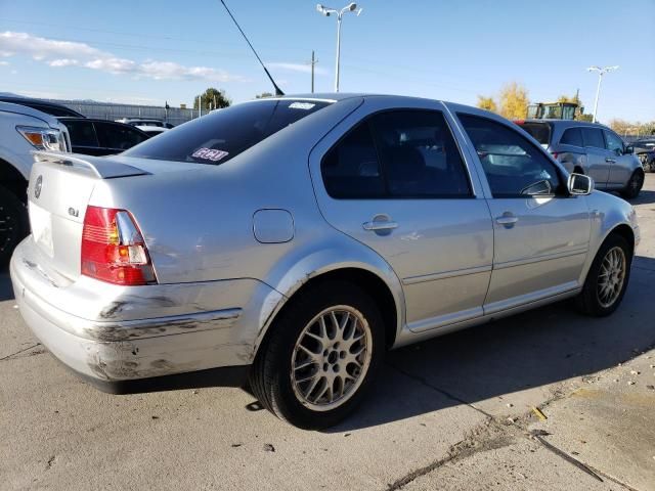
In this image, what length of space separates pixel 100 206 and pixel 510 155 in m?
2.78

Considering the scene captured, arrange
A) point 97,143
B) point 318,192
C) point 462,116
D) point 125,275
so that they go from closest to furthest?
point 125,275 < point 318,192 < point 462,116 < point 97,143

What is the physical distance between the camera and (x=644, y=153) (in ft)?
78.0

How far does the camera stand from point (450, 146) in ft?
11.1

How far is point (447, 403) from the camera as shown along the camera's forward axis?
312 cm

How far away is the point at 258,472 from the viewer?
2.43m

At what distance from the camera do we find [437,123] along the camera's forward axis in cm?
336

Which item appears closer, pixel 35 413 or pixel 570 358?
pixel 35 413

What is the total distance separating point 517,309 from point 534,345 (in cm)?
49

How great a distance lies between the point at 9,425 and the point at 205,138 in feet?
5.70

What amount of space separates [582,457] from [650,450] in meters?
0.40

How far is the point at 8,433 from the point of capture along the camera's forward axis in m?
2.62

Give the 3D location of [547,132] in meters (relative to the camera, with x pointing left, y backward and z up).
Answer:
(-4.35, -10.91, 2.24)

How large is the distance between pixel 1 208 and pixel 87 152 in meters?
4.73

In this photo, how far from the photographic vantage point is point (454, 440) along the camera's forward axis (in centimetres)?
274

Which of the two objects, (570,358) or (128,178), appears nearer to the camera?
(128,178)

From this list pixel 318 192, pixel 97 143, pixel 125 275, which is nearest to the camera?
pixel 125 275

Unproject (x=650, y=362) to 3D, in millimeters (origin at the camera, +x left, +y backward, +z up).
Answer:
(-2244, -3826, -814)

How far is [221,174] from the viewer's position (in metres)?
2.42

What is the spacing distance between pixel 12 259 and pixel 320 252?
1.75 m

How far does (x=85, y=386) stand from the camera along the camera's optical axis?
3119 mm

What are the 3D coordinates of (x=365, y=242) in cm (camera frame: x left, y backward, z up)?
(-19, -273, 1)

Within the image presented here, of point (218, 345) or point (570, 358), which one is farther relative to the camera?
point (570, 358)
